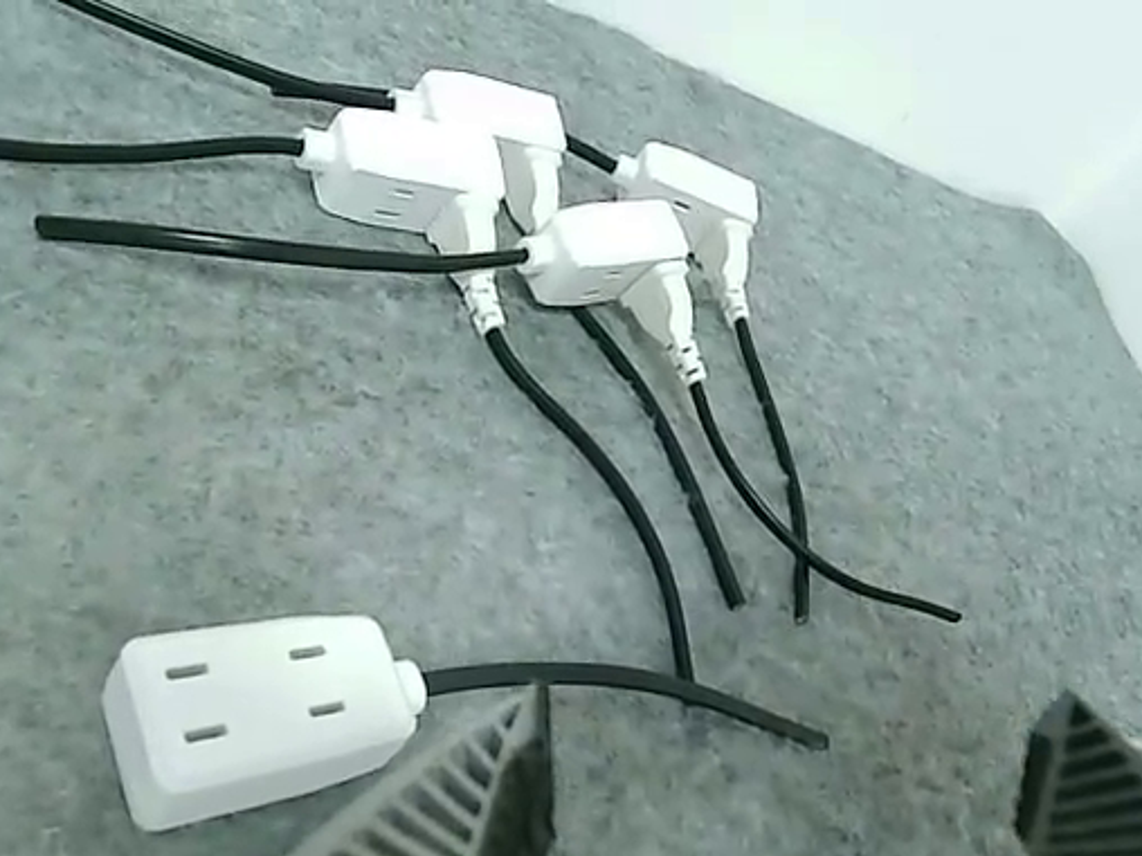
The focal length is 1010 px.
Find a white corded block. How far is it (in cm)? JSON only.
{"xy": [259, 713], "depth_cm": 18.3}
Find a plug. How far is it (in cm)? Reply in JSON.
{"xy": [518, 117], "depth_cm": 32.6}
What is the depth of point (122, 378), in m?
0.23
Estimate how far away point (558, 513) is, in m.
0.28
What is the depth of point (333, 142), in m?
0.28
